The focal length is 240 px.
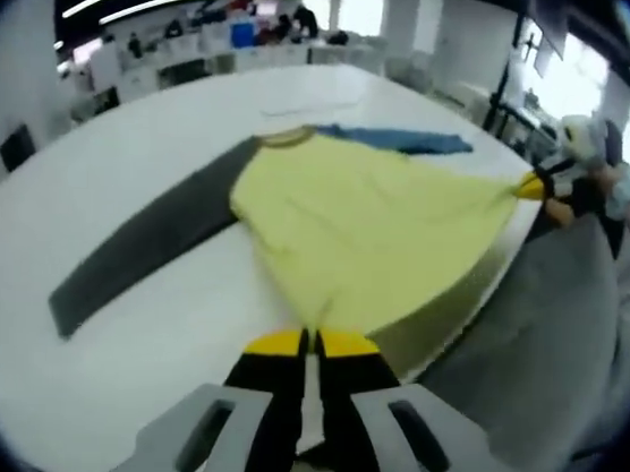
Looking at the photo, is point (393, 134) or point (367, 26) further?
point (367, 26)

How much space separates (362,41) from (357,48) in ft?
1.007

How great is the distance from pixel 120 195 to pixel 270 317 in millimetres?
341

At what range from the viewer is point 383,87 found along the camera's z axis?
831mm

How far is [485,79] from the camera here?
2907 mm

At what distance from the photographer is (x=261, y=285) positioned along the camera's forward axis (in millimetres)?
245

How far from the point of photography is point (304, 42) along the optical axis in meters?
2.084

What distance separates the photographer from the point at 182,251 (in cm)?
26.1

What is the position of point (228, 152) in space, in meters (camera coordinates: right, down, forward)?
(-0.159, -0.153, 0.404)

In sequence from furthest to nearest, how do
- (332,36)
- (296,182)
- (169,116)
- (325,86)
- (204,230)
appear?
(332,36) > (325,86) > (169,116) > (296,182) > (204,230)

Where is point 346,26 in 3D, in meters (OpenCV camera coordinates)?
(0.797, -5.010, 4.119)

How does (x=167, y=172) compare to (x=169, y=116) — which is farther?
(x=169, y=116)

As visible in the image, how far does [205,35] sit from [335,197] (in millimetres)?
2422

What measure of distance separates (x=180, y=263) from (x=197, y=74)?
10.720 ft

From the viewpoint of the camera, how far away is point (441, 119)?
663mm

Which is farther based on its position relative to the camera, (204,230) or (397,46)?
(397,46)

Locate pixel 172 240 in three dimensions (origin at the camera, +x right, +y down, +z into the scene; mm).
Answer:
(-180, 7, 268)

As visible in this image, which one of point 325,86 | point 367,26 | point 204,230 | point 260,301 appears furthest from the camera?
point 367,26

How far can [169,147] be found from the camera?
0.415 m

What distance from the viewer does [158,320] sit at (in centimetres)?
20.2

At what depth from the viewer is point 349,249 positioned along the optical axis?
261 mm

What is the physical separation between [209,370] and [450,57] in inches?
216.33

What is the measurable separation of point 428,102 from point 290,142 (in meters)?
0.715
